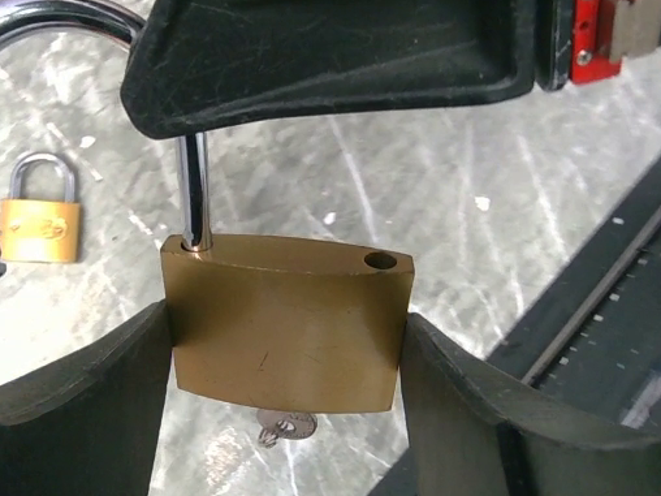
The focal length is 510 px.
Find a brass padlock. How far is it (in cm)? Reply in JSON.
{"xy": [288, 322], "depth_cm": 13.3}
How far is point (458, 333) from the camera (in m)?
0.32
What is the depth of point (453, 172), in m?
0.33
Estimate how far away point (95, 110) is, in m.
0.28
